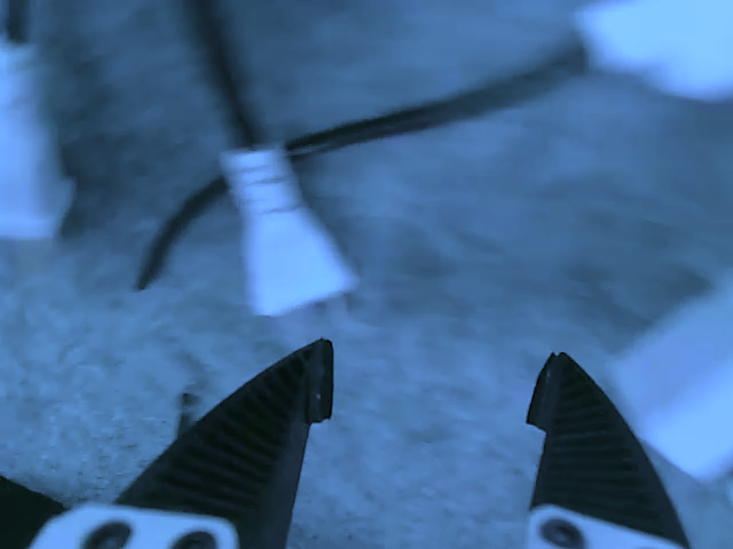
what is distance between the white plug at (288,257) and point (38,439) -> 12.3 centimeters
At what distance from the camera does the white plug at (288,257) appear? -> 13.2 centimeters
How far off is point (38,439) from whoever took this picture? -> 18.0 centimeters
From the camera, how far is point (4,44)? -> 10.1 centimeters
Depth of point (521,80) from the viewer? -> 11.6 centimeters
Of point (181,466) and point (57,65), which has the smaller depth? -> Point (181,466)
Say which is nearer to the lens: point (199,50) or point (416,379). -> Point (199,50)
